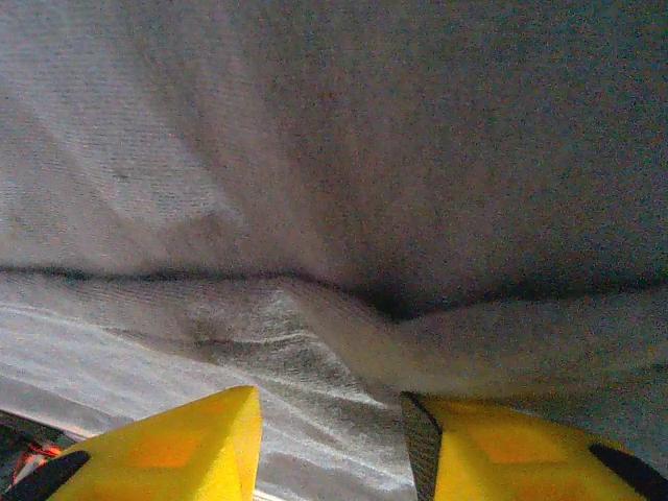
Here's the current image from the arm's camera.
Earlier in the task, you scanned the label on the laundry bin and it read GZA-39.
Point <463, 301> is how far from the camera? Roughly is fine.
About 72mm.

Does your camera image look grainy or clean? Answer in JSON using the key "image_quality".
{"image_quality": "grainy"}

What distance separates the spot at <365, 157> from the camera? Roughly is fine.
About 57mm.

Where along the depth axis is point <120, 346>, counting from the camera? Roughly is fine.
About 136mm.

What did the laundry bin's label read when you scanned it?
GZA-39

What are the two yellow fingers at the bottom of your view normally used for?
Gripping and picking up objects

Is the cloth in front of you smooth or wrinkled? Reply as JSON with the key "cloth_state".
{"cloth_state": "wrinkled"}

